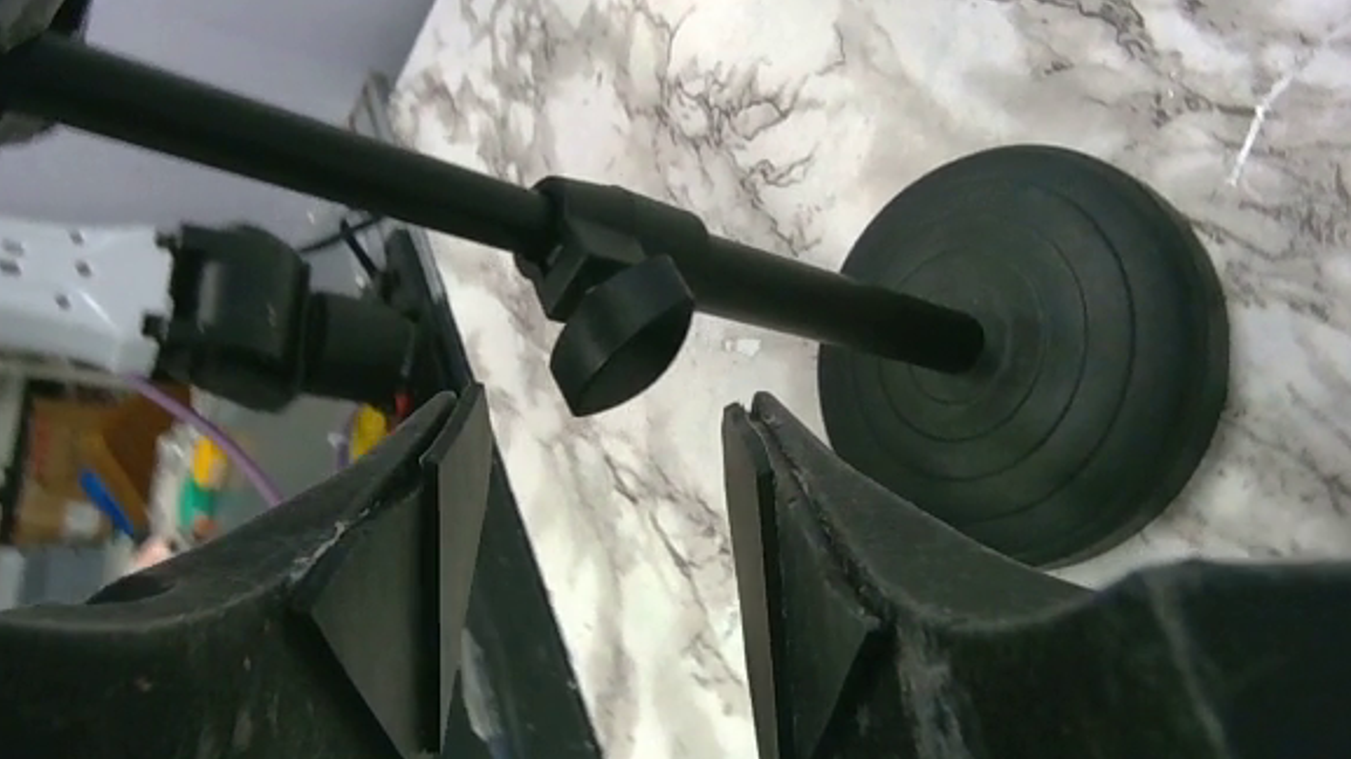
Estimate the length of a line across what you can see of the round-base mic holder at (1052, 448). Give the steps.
True size ≈ 10.6 cm
Opposite edges: (858, 244), (1207, 449)
Size in the image = √((1207 − 858)² + (449 − 244)²) = 405 px
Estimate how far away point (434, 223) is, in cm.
15.1
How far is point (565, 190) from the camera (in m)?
0.159
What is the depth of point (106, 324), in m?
0.430
